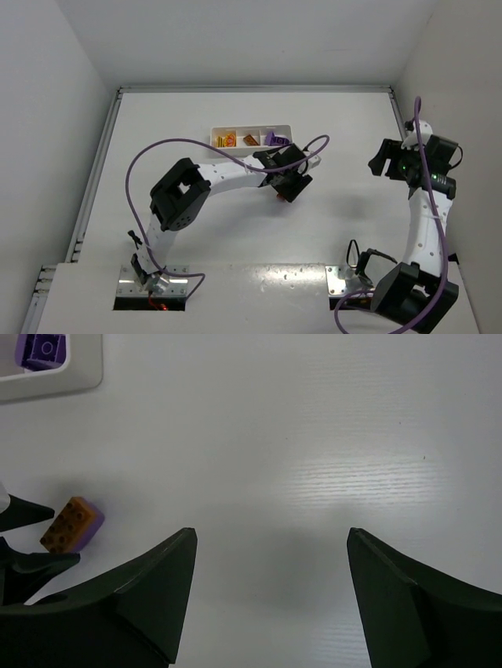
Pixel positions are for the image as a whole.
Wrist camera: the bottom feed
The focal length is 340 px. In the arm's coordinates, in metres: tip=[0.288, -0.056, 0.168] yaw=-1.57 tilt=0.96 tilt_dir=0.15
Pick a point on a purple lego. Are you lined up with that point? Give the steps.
Purple lego: at (40, 342)
Going straight down, the gripper lands at: (310, 525)
Error right in the picture ≈ -0.281 m
Error up in the picture ≈ 0.196 m
Picture right, in the arm's axes = (cos(yaw), sin(yaw)) = (cos(-1.57), sin(-1.57)) = (0.001, -1.000)
Picture up, in the arm's axes = (-sin(yaw), cos(yaw)) = (1.000, 0.001)
Move = error right * picture right + error up * picture up = -0.281 * (0.001, -1.000) + 0.196 * (1.000, 0.001) = (0.196, 0.281) m
New position = tip + move = (0.288, -0.056) + (0.196, 0.281) = (0.484, 0.225) m
Length of the move = sqrt(0.196^2 + 0.281^2) = 0.343 m
Lined up (within 0.02 m)? 0.343 >= 0.02, so no
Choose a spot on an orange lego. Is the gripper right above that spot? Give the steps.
Orange lego: at (72, 524)
Going straight down, the gripper lands at: (310, 525)
Error right in the picture ≈ -0.242 m
Error up in the picture ≈ 0.002 m
Picture right, in the arm's axes = (cos(yaw), sin(yaw)) = (cos(-1.57), sin(-1.57)) = (0.001, -1.000)
Picture up, in the arm's axes = (-sin(yaw), cos(yaw)) = (1.000, 0.001)
Move = error right * picture right + error up * picture up = -0.242 * (0.001, -1.000) + 0.002 * (1.000, 0.001) = (0.002, 0.242) m
New position = tip + move = (0.288, -0.056) + (0.002, 0.242) = (0.290, 0.186) m
Length of the move = sqrt(0.002^2 + 0.242^2) = 0.242 m
Lined up (within 0.02 m)? 0.242 >= 0.02, so no
